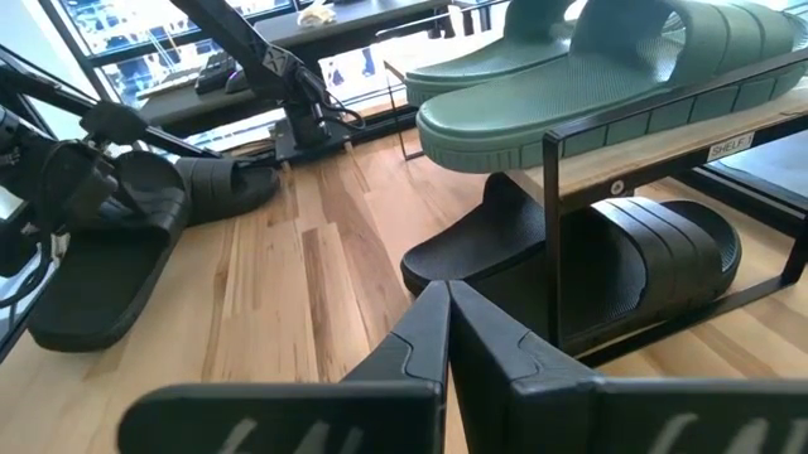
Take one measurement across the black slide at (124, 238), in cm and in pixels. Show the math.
True size ≈ 22.7 cm
Edges: (64, 351), (166, 161)
Apparent size = sqrt((166 - 64)^2 + (351 - 161)^2) = 216 px
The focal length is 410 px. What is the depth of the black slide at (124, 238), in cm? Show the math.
Distance from the camera = focal length * true size / apparent size = 410 * 22.7 / 216 = 43.1 cm
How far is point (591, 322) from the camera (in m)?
0.28
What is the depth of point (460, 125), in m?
0.23
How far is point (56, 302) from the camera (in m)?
0.40
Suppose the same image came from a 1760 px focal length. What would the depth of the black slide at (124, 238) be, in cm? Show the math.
Distance from the camera = focal length * true size / apparent size = 1760 * 22.7 / 216 = 185.0 cm
